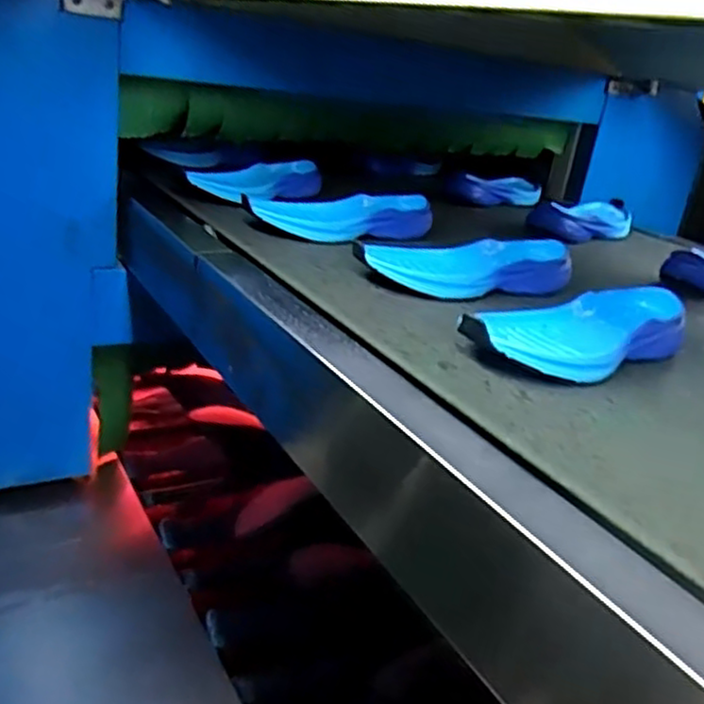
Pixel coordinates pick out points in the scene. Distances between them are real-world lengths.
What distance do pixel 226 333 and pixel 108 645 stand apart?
366mm

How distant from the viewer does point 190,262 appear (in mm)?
685

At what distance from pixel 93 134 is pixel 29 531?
69.6cm

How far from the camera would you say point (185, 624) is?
0.779 metres

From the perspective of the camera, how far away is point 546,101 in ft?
3.832

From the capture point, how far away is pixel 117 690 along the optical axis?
69.0 centimetres

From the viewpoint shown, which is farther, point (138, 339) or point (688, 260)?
point (138, 339)

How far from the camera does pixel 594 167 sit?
1233 mm

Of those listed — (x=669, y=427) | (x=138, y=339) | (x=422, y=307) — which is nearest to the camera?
(x=669, y=427)

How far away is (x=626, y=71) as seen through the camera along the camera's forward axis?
114.0 cm

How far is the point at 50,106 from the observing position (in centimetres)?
114.6

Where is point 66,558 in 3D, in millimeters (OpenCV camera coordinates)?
(-338, 244, 852)

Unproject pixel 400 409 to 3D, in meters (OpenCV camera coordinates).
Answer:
(0.029, 0.034, 0.434)

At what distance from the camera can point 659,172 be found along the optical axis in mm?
1258

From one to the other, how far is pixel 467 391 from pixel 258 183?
1.795 feet

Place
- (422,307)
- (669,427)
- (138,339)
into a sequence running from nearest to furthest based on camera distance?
(669,427) → (422,307) → (138,339)

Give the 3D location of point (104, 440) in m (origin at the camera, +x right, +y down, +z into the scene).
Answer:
(-0.341, 0.121, 0.988)

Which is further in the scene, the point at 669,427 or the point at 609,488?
the point at 669,427

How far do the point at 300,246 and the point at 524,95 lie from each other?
0.592 metres

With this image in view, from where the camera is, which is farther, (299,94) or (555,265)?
(299,94)

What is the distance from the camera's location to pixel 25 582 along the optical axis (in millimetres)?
793

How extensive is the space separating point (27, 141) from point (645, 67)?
97.3cm

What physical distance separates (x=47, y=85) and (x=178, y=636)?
862 millimetres
